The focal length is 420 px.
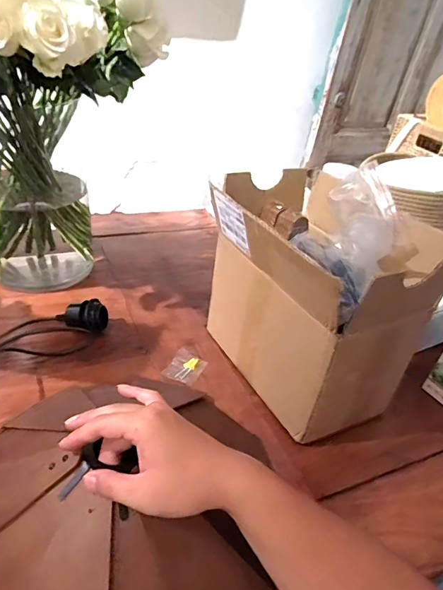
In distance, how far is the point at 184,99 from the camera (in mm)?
1378

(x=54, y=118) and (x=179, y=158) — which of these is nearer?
(x=54, y=118)

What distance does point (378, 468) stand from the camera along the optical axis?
1.662 ft

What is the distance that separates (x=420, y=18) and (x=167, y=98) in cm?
79.4

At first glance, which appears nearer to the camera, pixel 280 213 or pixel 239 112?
pixel 280 213

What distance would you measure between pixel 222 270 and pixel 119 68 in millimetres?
325

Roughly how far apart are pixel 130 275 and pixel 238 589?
55.9 cm

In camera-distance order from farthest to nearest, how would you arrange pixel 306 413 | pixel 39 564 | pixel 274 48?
pixel 274 48, pixel 306 413, pixel 39 564

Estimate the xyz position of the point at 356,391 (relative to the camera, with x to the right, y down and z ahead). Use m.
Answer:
(0.162, 0.116, 0.495)

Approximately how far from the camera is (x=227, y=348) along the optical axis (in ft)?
2.052

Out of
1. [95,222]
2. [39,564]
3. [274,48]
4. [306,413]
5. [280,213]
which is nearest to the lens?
[39,564]

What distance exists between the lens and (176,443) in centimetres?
32.4

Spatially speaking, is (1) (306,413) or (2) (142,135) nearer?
(1) (306,413)

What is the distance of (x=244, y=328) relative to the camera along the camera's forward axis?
57.3 cm

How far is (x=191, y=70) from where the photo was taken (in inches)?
52.84

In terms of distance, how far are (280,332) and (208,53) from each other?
113.7 centimetres

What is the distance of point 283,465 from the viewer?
49.4 centimetres

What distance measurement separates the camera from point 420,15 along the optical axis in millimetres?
1328

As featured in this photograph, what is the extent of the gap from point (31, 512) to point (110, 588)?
0.094 metres

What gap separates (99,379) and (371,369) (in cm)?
35.5

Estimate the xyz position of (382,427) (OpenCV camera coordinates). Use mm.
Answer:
(216, 179, 551)

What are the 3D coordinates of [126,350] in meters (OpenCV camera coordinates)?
(-0.145, 0.086, 0.622)

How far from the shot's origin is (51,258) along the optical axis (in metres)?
0.974
